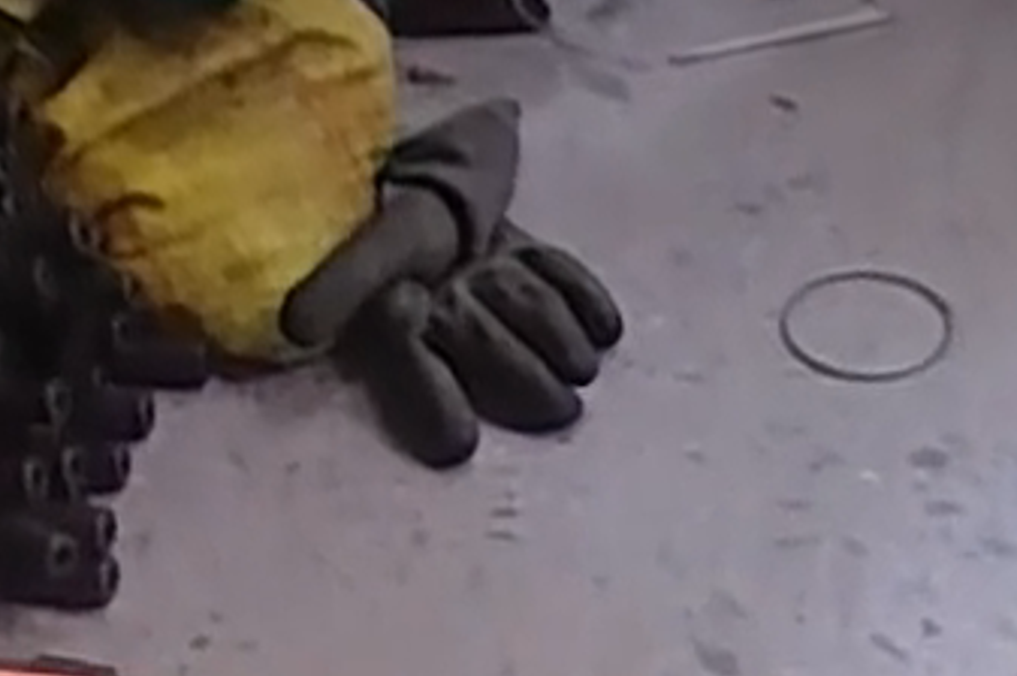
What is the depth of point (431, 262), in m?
0.86
